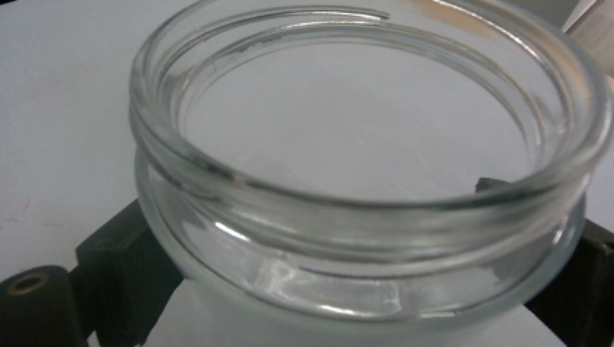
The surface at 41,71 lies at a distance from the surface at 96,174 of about 0.122 m.
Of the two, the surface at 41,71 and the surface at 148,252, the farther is the surface at 41,71.
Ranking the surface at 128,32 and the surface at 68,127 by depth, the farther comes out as the surface at 128,32.
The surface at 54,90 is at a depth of 0.216 m.
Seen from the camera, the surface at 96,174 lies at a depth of 0.173 m.
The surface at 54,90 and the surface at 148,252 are 0.217 m apart.
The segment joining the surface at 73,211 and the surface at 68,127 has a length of 0.068 m.
